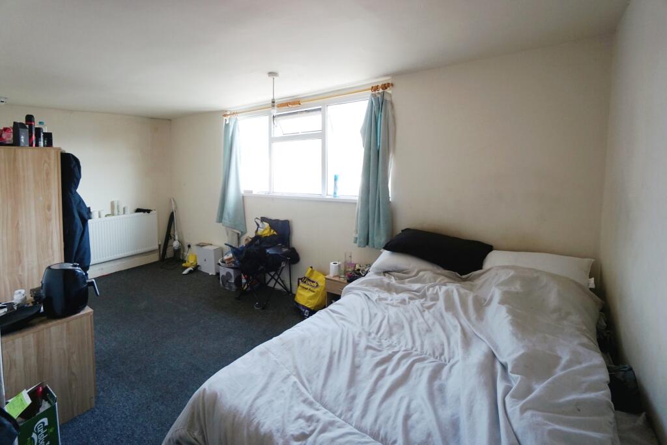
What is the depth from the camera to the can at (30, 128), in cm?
192.0
